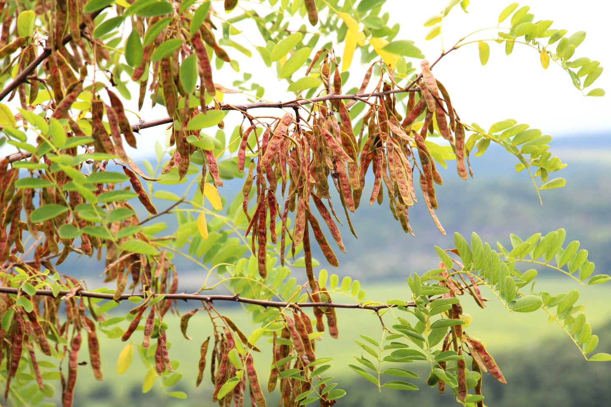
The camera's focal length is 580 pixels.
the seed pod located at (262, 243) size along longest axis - 7.3 centimetres
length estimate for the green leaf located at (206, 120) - 3.9 centimetres
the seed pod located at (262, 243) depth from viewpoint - 57.0 centimetres
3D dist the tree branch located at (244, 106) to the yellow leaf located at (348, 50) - 16.7 centimetres
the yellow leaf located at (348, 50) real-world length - 3.3 centimetres
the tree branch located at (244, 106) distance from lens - 61.4 centimetres
